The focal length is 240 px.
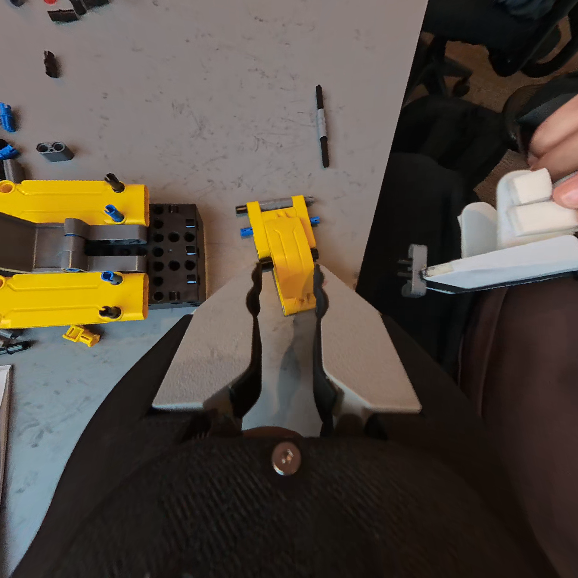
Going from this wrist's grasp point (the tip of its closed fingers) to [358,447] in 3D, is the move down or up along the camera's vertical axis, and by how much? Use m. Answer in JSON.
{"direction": "down", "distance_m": 0.049}

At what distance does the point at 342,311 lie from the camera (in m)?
0.096

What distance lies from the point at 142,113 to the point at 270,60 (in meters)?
0.109

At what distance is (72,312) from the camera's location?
0.367ft

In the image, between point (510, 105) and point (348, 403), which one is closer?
point (348, 403)

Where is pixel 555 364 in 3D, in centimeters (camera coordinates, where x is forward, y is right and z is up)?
(17.9, 19.7, -5.6)

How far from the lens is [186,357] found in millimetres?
76

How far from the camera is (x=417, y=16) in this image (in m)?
0.230

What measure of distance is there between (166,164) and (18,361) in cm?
14.4

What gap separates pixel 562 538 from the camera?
0.161 metres

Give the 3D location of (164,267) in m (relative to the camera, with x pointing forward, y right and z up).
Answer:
(0.130, -0.067, 0.011)

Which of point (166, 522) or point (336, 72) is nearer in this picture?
point (166, 522)

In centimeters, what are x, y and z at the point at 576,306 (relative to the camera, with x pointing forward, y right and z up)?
(18.2, 21.5, -1.3)

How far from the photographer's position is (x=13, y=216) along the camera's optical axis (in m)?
0.106

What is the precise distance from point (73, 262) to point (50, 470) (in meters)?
0.111

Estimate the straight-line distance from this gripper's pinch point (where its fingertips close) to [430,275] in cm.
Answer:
8.2

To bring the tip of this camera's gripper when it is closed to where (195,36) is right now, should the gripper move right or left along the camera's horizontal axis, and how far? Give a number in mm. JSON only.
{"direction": "left", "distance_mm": 72}

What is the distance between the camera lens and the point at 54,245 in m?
0.113

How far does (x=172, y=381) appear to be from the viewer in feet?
0.227

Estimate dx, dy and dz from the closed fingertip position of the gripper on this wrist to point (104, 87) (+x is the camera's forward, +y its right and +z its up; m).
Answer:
(0.015, -0.128, 0.125)

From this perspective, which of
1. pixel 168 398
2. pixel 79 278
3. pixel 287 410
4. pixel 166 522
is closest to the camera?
pixel 166 522

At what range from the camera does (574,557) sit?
15.4cm

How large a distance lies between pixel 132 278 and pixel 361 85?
23.3 centimetres

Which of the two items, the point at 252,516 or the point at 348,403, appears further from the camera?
the point at 348,403

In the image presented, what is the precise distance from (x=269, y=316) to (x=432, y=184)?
19.8cm

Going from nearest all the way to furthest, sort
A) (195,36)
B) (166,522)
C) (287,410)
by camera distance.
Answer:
1. (166,522)
2. (287,410)
3. (195,36)

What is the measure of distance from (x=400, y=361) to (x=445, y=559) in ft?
0.142
